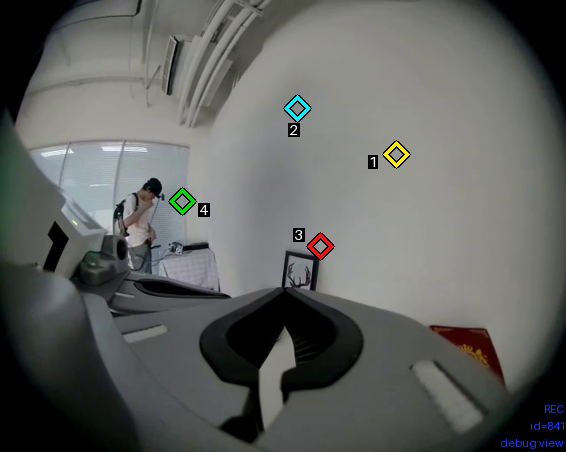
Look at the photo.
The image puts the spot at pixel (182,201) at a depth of 1.78 metres.
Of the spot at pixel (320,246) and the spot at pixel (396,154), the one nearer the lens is the spot at pixel (396,154).
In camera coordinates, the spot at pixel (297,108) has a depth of 0.48 metres.
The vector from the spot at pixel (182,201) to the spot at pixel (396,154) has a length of 2.44 metres.
